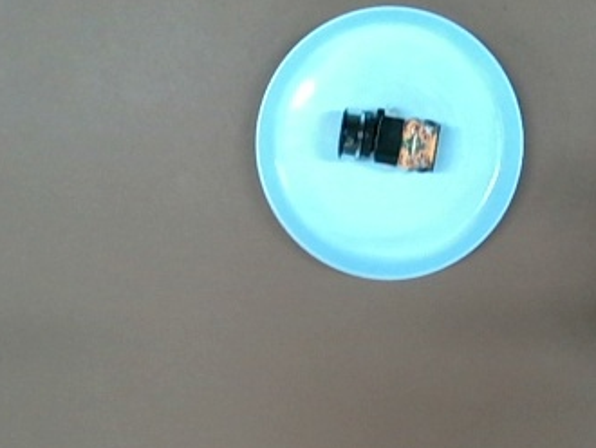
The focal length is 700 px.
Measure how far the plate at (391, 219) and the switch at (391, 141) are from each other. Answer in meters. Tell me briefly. 0.062 meters
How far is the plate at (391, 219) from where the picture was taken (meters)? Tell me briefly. I'd say 0.513 meters.
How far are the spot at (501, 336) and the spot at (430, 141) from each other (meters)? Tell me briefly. That's roughly 0.162 meters.
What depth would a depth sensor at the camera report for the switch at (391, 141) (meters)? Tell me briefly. Estimated at 0.480 meters.
